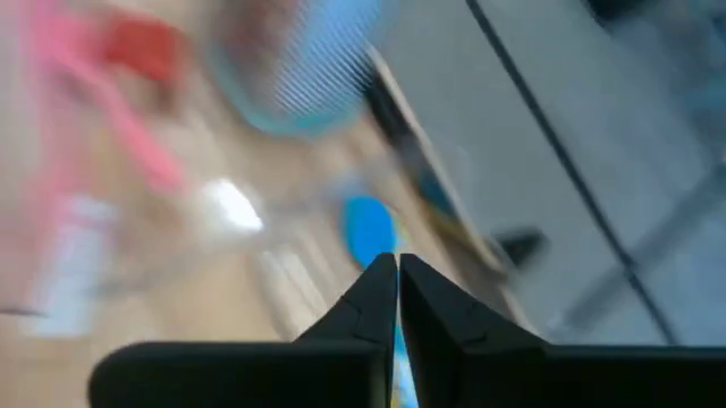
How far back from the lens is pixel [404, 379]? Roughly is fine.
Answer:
approximately 32cm
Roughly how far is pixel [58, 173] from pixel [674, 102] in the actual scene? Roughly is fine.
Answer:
approximately 240cm
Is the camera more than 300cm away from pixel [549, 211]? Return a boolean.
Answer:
false
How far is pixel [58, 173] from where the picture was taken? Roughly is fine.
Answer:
approximately 26cm
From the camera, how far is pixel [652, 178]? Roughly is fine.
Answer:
approximately 164cm
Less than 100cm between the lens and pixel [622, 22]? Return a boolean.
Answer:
false
